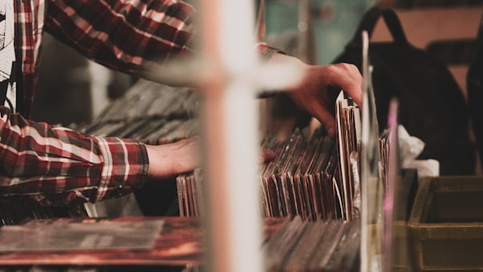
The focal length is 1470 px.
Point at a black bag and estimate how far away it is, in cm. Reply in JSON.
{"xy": [415, 93], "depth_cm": 279.0}
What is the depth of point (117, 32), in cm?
255.0
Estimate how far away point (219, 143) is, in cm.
131.2
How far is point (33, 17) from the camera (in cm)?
235.3
